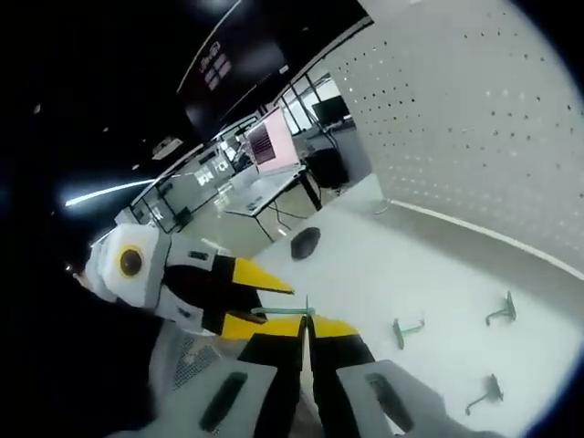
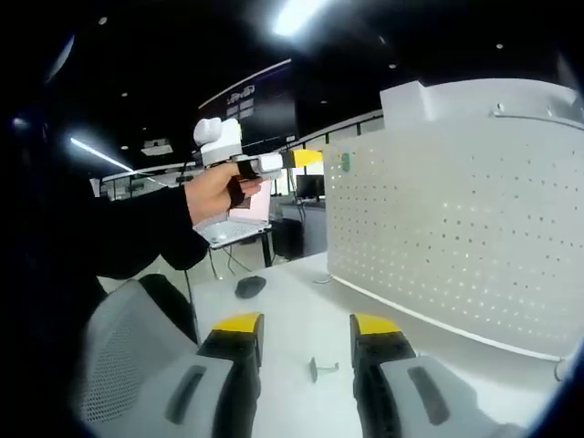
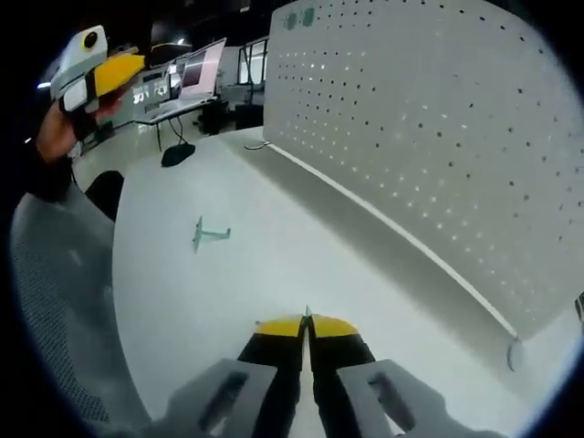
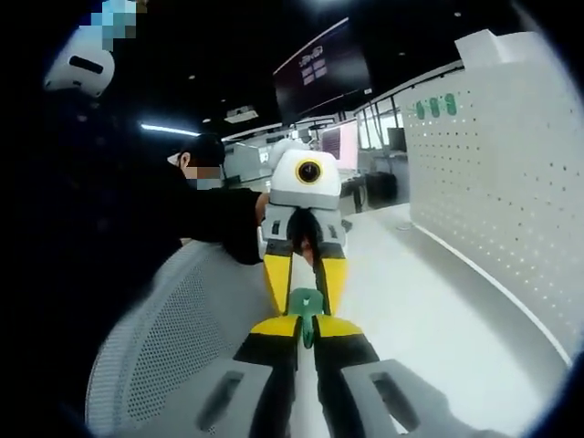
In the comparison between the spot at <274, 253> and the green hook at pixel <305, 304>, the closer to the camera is the green hook at pixel <305, 304>.
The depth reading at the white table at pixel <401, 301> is 269 millimeters.
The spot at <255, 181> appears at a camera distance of 5968 millimeters.
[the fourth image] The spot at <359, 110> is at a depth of 4954 millimeters.
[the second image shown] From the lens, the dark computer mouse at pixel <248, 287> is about 464 millimeters away.
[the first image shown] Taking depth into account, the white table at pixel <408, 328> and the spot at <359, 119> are 388 millimeters apart.
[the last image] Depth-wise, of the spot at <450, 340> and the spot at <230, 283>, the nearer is the spot at <450, 340>.
